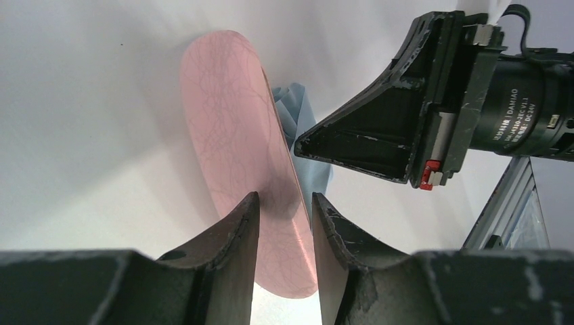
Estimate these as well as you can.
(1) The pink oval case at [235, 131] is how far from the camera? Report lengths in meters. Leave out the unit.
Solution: 0.141
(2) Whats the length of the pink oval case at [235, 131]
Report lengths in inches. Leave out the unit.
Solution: 5.7
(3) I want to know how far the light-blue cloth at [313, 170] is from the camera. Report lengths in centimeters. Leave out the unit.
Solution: 24.3
